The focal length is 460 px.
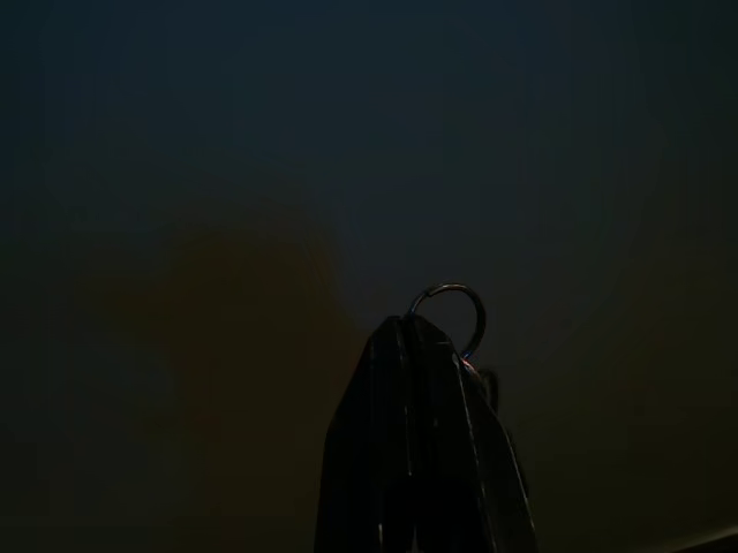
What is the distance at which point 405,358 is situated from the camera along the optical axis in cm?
8.8

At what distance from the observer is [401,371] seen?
8.4 centimetres

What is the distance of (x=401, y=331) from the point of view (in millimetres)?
97
